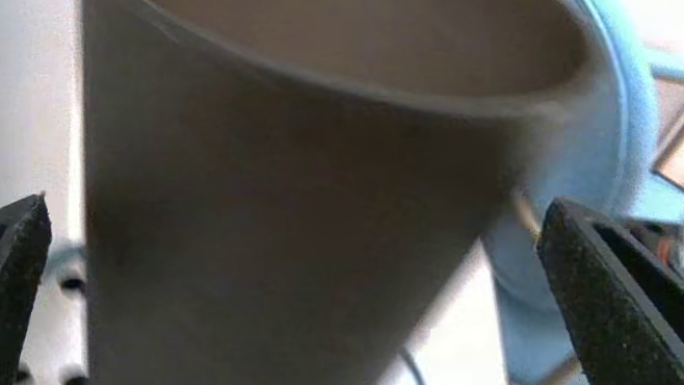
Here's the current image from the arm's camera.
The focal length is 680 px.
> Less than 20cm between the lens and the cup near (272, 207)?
yes
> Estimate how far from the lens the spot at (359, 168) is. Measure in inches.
approximately 3.4in
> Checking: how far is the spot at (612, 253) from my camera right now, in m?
approximately 0.125m
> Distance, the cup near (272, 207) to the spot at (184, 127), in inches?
approximately 0.6in
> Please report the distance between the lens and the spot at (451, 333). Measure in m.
approximately 0.298m
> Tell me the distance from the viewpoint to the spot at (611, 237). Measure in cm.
approximately 12.7cm
